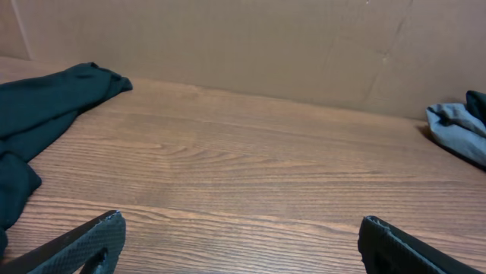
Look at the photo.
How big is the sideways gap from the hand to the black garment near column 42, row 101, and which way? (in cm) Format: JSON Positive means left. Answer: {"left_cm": 31.3}
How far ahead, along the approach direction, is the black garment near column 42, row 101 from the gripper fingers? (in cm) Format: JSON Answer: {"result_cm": 29.4}
